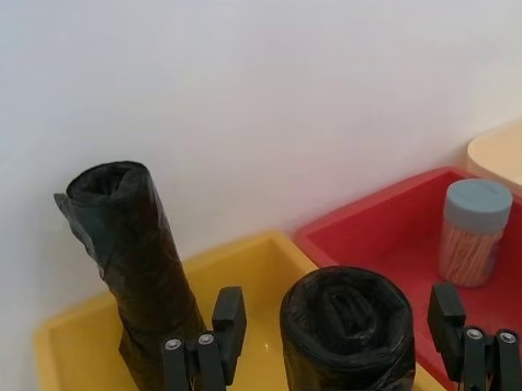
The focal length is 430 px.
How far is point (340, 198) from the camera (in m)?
0.37
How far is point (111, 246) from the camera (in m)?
0.23
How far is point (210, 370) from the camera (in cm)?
14.3
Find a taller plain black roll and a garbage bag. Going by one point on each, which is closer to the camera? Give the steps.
Taller plain black roll: pixel (127, 274), depth ≈ 24.3 cm
Garbage bag: pixel (348, 325), depth ≈ 13.6 cm
Comparison: 13.6 < 24.3
Closer: garbage bag
